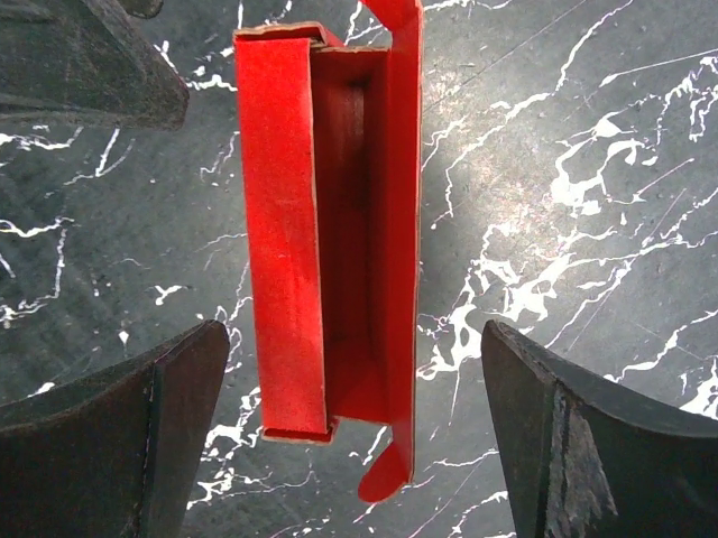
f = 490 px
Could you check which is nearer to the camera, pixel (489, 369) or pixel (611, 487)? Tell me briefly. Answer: It looks like pixel (611, 487) is nearer.
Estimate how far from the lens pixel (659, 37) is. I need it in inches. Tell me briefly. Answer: About 7.5in.
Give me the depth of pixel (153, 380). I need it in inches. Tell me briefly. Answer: Close to 3.9in.
